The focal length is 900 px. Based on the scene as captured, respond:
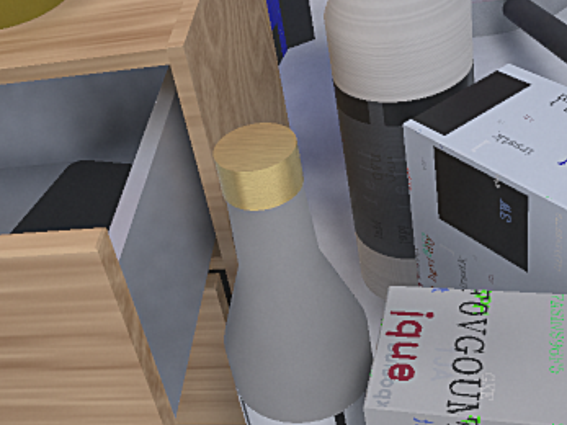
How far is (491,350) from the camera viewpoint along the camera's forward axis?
1.107ft

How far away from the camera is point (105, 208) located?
472 mm

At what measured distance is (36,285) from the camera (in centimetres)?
30.3

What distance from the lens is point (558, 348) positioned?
0.334 metres

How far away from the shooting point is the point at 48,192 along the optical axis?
0.493 m

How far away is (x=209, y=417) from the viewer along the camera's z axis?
1.656 feet

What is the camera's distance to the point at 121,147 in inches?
20.46

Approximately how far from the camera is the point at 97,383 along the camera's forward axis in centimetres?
33.3

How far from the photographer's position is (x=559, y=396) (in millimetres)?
317
